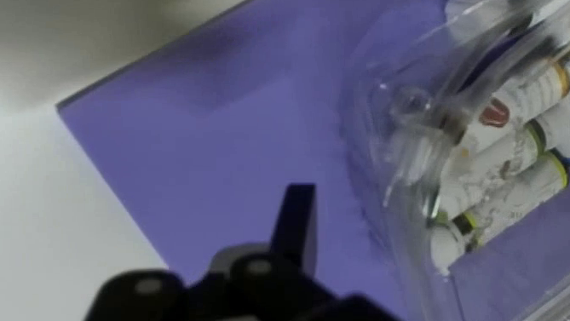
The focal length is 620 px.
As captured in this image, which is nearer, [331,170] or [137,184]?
[137,184]

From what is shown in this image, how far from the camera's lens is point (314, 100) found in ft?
0.717

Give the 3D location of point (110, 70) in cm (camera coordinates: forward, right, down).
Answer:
(18.0, -4.8, -2.5)

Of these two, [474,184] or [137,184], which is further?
[474,184]

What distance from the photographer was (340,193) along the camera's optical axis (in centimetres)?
24.6

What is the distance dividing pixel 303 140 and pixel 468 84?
6.5 cm

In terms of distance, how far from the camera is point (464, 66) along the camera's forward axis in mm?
219

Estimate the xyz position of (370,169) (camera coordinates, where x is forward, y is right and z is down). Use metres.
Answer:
(0.247, 0.034, 0.004)

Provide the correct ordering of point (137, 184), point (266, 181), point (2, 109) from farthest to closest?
point (266, 181) > point (137, 184) > point (2, 109)

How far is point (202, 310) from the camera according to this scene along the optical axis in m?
0.115

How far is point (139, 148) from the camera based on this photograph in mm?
195

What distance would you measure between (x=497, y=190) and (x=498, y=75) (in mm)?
57

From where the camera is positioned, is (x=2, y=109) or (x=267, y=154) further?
(x=267, y=154)

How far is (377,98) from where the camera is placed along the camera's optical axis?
23.2 centimetres

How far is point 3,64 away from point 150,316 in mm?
93

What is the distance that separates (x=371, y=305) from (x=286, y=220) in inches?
1.67

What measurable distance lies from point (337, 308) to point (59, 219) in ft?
0.404

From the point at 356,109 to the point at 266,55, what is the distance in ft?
0.150

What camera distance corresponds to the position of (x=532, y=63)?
0.773 feet

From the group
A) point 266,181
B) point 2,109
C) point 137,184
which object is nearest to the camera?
point 2,109

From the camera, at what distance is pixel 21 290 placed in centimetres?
20.0

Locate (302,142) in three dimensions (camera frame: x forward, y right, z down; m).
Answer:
(0.224, 0.007, -0.006)

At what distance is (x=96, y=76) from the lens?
0.179 metres
